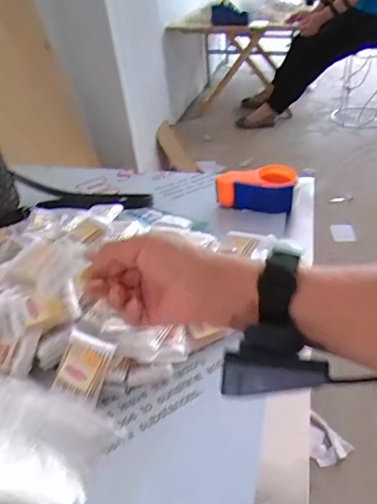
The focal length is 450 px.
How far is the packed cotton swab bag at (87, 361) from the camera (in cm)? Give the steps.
Edge pixels: (96, 336), (74, 396)
True size ≈ 7.4 cm
Size in pixels = √((96 - 74)² + (396 - 336)²) = 64 px
Depth = focal length · true size / size in pixels = 450 · 7.4 / 64 = 52.0 cm
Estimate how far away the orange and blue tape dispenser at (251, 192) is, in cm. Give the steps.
Edge pixels: (215, 182), (296, 184)
True size ≈ 16.1 cm
Size in pixels = √((296 - 215)² + (184 - 182)²) = 81 px
Depth = focal length · true size / size in pixels = 450 · 16.1 / 81 = 89.4 cm
